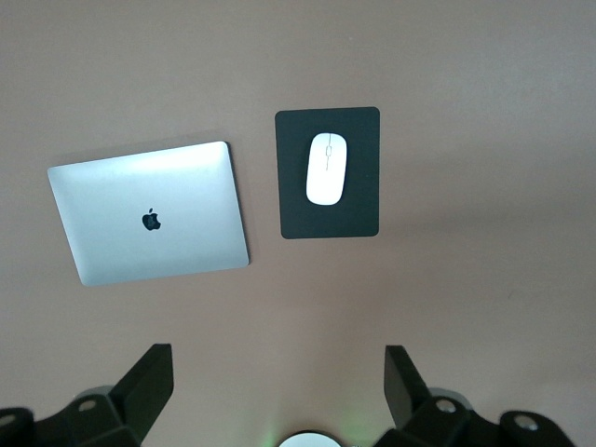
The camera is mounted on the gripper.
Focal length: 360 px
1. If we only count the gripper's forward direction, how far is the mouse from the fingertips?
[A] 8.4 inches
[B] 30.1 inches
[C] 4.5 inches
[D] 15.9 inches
[D] 15.9 inches
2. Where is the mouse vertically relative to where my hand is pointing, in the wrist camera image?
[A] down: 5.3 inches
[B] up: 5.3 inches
[B] up: 5.3 inches
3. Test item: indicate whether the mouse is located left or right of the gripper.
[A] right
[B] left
[A] right
